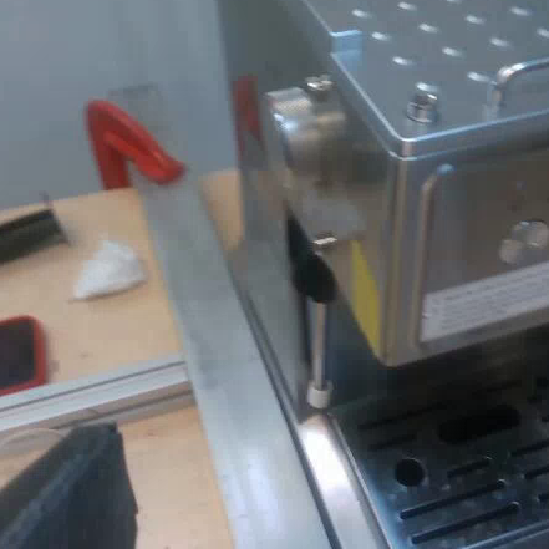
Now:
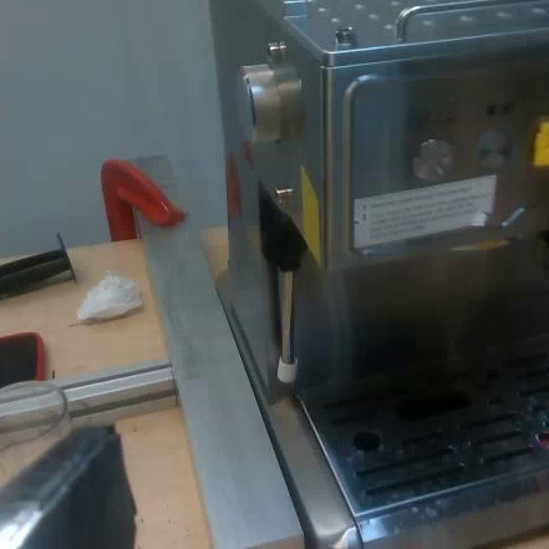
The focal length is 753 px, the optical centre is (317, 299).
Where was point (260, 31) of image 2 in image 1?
[293, 46]
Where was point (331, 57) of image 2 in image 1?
[406, 146]
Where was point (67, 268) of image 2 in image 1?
[57, 230]
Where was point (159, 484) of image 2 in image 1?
[180, 504]
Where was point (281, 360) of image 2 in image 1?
[313, 385]
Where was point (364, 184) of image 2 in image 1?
[437, 278]
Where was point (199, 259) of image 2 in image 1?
[207, 228]
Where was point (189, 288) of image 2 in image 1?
[199, 267]
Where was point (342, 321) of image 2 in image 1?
hidden
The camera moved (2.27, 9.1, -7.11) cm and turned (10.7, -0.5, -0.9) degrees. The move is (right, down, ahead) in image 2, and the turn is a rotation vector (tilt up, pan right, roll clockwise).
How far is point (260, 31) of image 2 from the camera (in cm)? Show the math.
Match in image 1: (293, 46)
Lens distortion: small
Corrected for the turn = (293, 46) rotated by (-10.7, 0.5, 0.9) degrees = (303, 195)
Shift in y = 195 - 31 = 164 px
Pixels from centre = 195 - 299 = -104 px
Depth = (focal length × move down - pixels from centre × move ahead) / shift = (753 × 9.1 - (-104) × (-7.11)) / 164 = (6852.3 - 739.44) / 164 = 6112.86 / 164 = 37.3 cm
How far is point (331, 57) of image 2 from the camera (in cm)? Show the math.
Match in image 1: (406, 146)
Lens distortion: small
Corrected for the turn = (406, 146) rotated by (-10.7, 0.5, 0.9) degrees = (412, 290)
Shift in y = 290 - 57 = 233 px
Pixels from centre = 290 - 299 = -9 px
Depth = (focal length × move down - pixels from centre × move ahead) / shift = (753 × 9.1 - (-9) × (-7.11)) / 233 = (6852.3 - 63.99) / 233 = 6788.31 / 233 = 29.1 cm
